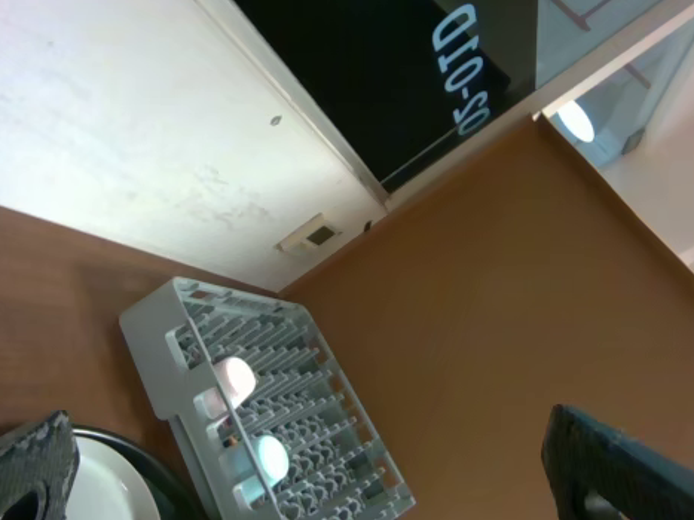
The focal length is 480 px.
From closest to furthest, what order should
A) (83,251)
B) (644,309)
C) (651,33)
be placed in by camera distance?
1. (83,251)
2. (644,309)
3. (651,33)

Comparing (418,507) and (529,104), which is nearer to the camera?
(418,507)

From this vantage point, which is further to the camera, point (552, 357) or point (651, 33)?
point (651, 33)

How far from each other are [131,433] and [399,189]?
88.6 centimetres

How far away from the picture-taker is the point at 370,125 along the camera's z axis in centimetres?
97.7

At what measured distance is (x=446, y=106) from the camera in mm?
1061

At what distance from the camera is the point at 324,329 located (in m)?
1.23

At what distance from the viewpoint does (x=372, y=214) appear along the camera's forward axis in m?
1.22

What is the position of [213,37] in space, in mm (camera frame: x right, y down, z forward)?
(-161, -267, 569)

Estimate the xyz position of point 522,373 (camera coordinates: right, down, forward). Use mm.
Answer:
(373, 244, 1058)

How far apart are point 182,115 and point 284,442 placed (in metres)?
0.55

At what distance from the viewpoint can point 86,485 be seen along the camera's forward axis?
463mm

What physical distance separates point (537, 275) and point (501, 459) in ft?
1.32

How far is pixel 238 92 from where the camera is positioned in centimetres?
66.2

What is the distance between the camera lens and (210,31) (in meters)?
0.56

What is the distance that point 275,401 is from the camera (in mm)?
888

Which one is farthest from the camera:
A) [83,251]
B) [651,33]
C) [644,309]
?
[651,33]

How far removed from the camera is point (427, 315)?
3.803 feet

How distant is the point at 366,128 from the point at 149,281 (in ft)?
1.68

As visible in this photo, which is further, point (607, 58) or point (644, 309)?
point (607, 58)

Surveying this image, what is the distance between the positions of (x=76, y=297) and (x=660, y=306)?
3.506 ft

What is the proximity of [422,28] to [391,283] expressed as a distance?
59.3cm

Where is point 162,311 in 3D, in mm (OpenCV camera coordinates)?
(-255, 71, 649)
